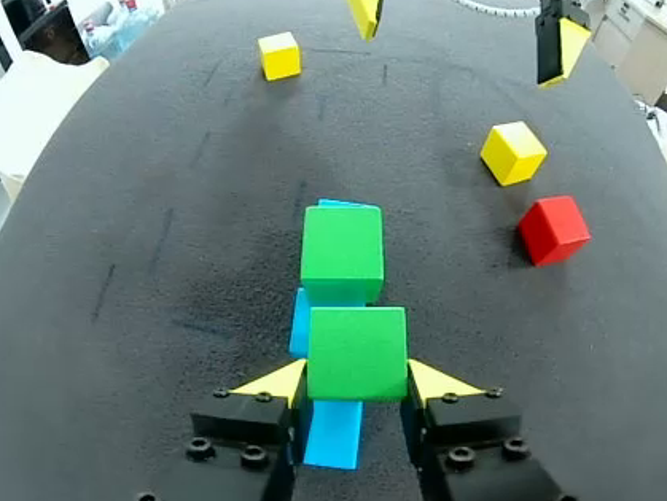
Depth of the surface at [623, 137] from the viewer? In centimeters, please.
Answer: The surface at [623, 137] sits about 24.0cm away.
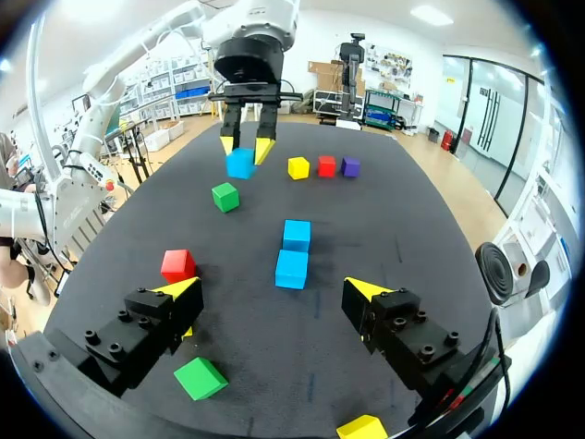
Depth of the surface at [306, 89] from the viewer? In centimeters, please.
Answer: The surface at [306, 89] sits about 340.4cm away.
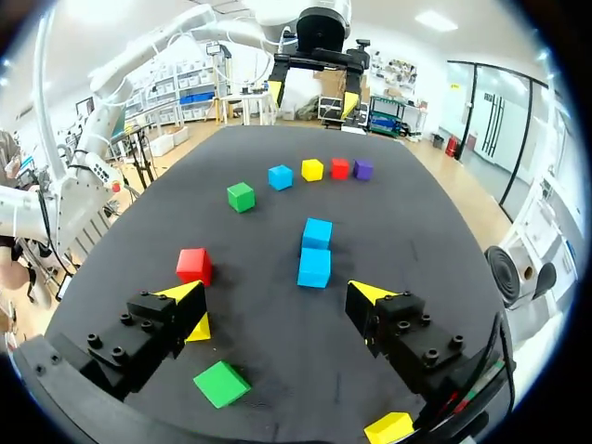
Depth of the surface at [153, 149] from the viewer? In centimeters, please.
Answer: The surface at [153, 149] sits about 224.6cm away.
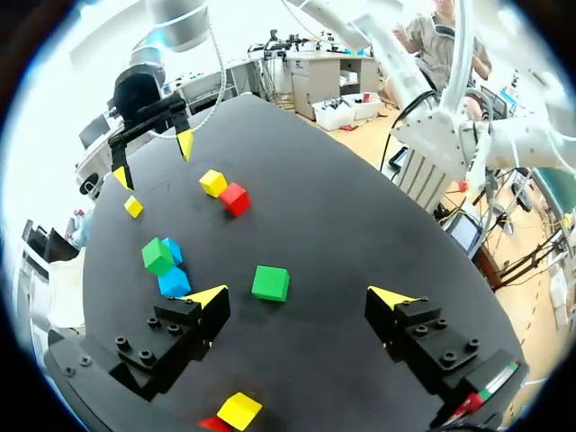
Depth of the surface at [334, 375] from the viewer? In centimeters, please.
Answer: The surface at [334, 375] sits about 14.2cm away.
